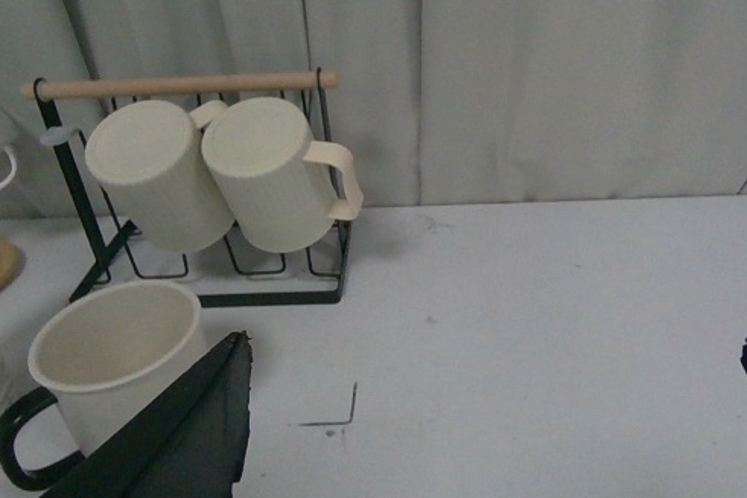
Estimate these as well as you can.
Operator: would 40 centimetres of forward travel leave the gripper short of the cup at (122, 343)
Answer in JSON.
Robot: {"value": false}
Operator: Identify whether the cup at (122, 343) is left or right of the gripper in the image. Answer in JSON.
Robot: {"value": "left"}
